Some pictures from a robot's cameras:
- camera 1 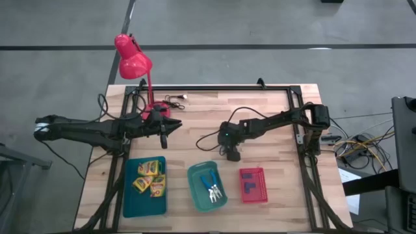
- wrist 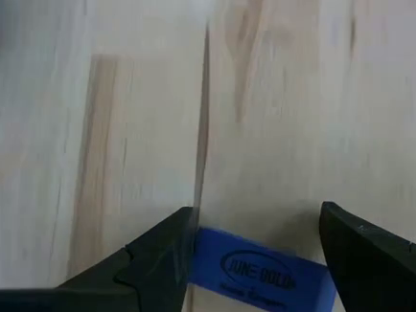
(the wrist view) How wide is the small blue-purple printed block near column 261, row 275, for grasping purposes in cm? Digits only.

1.7

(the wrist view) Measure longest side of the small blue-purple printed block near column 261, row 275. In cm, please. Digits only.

4.5

